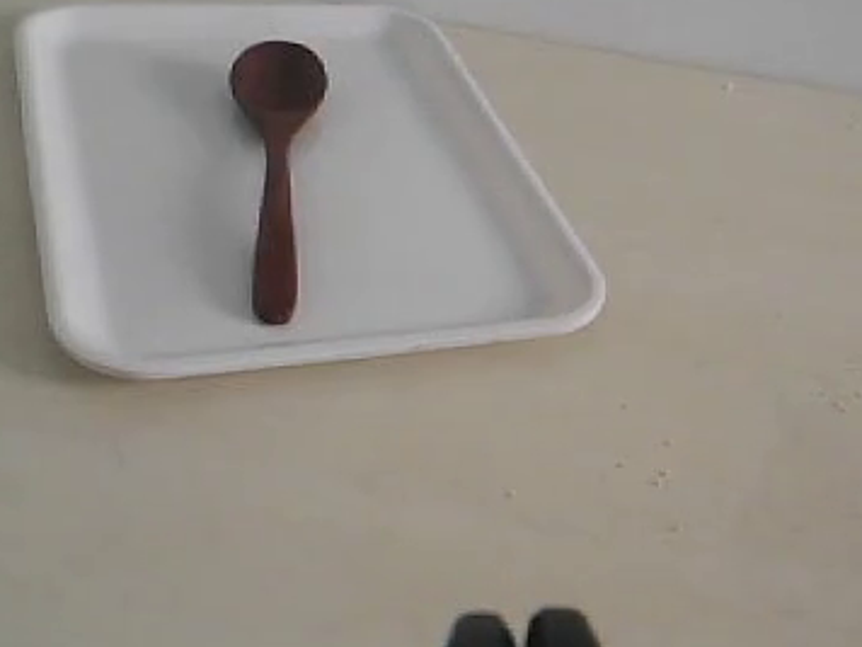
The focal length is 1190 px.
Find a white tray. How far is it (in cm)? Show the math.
Pixel: (434, 245)
Opposite edges: (34, 201), (516, 150)
Apparent size = sqrt((516 - 34)^2 + (201 - 150)^2) = 485 px
Actual size: about 19.9 cm
Depth = focal length * actual size / apparent size = 1190 * 19.9 / 485 = 48.8 cm
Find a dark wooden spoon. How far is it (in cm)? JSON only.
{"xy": [279, 78], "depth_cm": 53.2}
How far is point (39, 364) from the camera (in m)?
0.389
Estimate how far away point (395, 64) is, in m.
0.591
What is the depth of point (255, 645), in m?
0.321
